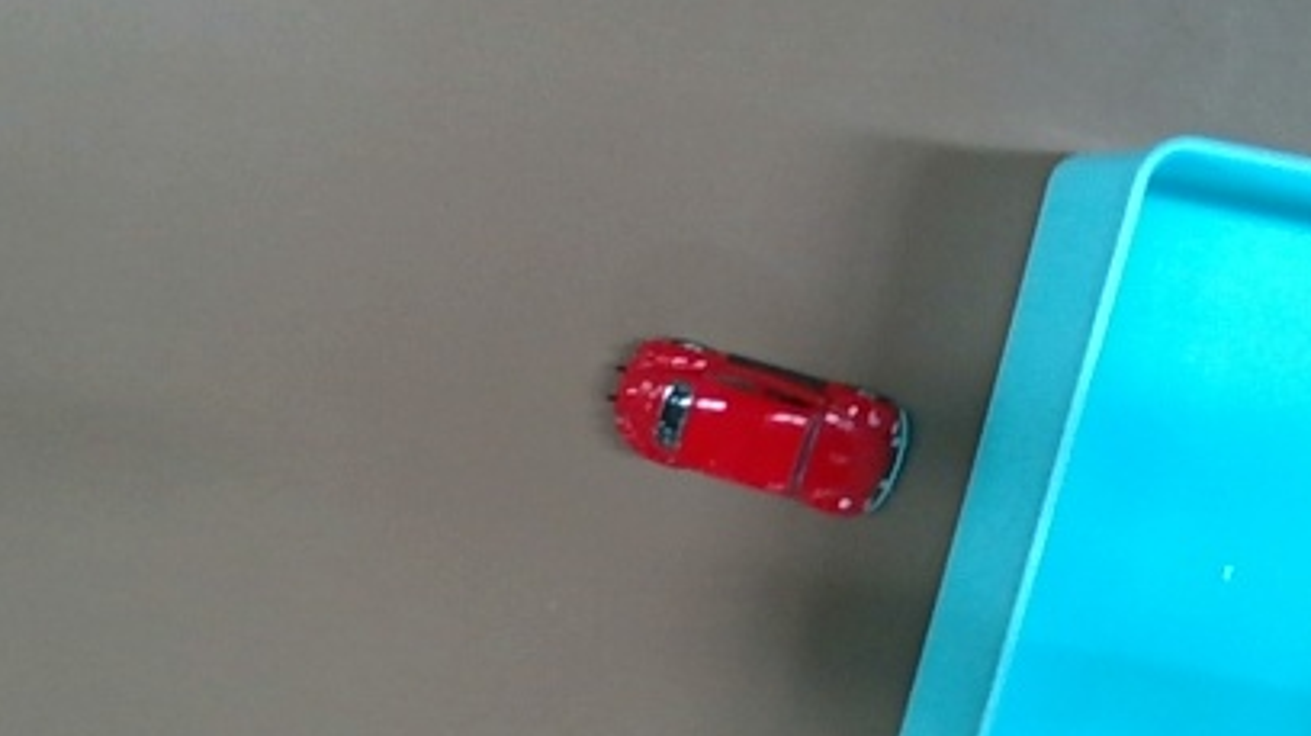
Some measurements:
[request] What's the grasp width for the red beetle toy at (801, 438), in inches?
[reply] 1.7
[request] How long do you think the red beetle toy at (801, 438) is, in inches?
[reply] 4.1
